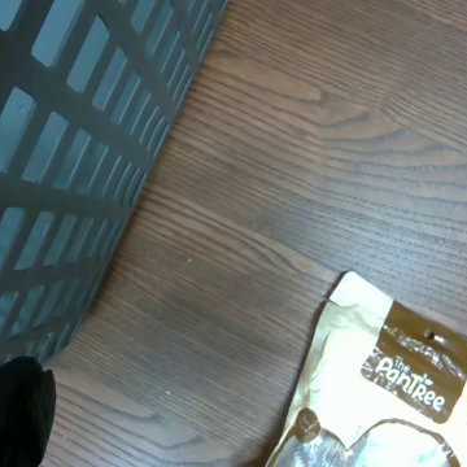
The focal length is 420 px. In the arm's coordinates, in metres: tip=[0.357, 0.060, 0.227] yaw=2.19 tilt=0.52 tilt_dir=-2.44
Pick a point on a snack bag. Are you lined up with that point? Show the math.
Snack bag: pixel (382, 404)
Spot straight below the gripper: (262, 295)
Error right in the picture ≈ 0.087 m
Error up in the picture ≈ -0.074 m
Picture right, in the arm's axes = (cos(yaw), sin(yaw)) = (cos(2.19), sin(2.19)) = (-0.580, 0.814)
Picture up, in the arm's axes = (-sin(yaw), cos(yaw)) = (-0.814, -0.580)
Move = error right · picture right + error up · picture up = 0.087 · (-0.580, 0.814) + (-0.074) · (-0.814, -0.580) = (0.010, 0.114) m
Target = tip + move = (0.357, 0.060) + (0.010, 0.114) = (0.367, 0.174) m
Length of the move = √(0.010² + 0.114²) = 0.114 m
Lined up (within 0.02 m)? 0.114 ≥ 0.02, so no
